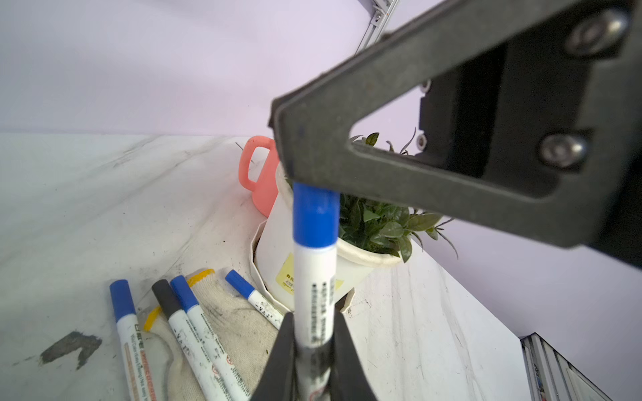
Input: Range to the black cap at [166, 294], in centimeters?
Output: 21.0 cm
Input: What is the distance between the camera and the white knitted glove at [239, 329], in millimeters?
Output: 233 mm
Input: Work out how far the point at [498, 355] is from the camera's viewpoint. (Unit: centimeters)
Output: 41.1 cm
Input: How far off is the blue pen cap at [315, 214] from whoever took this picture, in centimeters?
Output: 5.6 cm
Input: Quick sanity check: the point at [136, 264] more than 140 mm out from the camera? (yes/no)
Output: Yes
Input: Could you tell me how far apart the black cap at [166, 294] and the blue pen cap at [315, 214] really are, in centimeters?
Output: 22.2 cm
